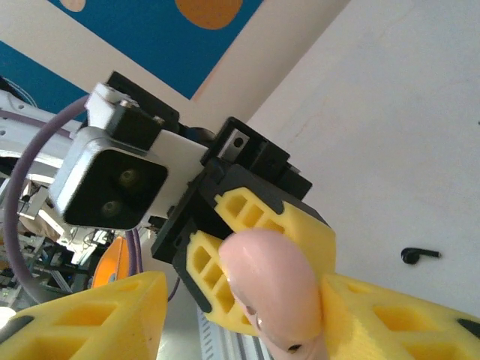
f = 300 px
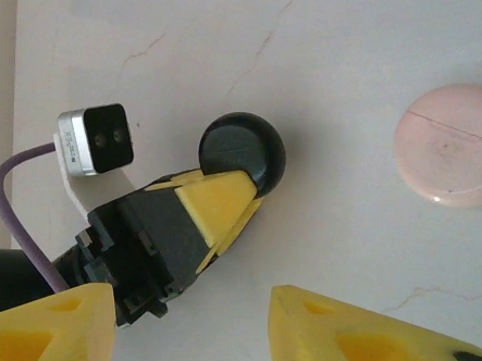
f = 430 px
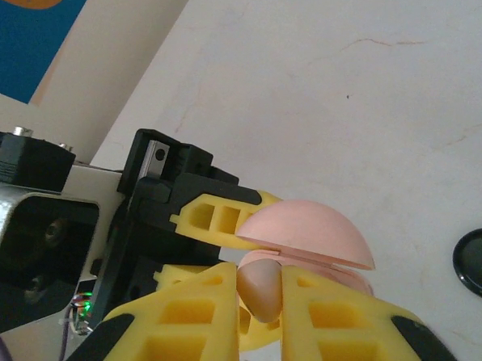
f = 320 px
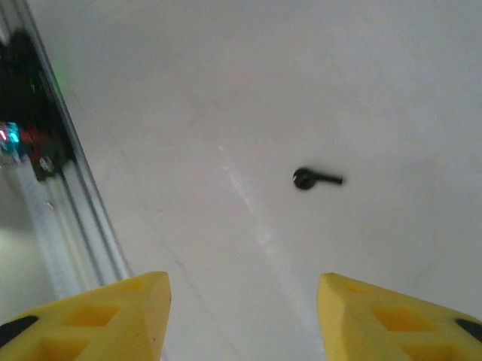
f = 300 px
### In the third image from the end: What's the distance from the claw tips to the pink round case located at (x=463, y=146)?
Measured at the fingertips, my distance to the pink round case located at (x=463, y=146) is 13.1 centimeters.

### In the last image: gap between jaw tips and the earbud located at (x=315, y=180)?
Straight-line range from the fingertips to the earbud located at (x=315, y=180): 12.4 centimeters.

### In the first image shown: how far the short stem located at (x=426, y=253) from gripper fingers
The separation between the fingertips and the short stem located at (x=426, y=253) measures 25.7 centimeters.

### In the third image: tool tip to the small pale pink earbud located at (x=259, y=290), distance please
The distance separating the small pale pink earbud located at (x=259, y=290) from the fingertips is 1.2 centimeters.

